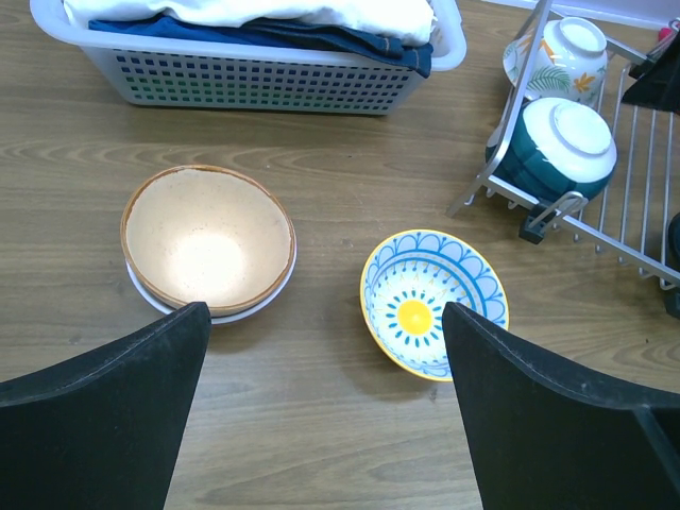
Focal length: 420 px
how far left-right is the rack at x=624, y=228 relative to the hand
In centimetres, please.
31.9 centimetres right

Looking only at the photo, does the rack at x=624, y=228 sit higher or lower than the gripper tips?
Higher

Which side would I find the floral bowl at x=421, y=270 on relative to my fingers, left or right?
Right

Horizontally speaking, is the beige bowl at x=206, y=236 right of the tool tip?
No

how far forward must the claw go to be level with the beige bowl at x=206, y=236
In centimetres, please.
14.4 centimetres

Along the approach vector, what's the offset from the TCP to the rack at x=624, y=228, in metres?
0.238 metres

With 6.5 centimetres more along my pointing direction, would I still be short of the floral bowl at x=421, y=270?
Yes

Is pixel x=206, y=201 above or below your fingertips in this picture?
Above

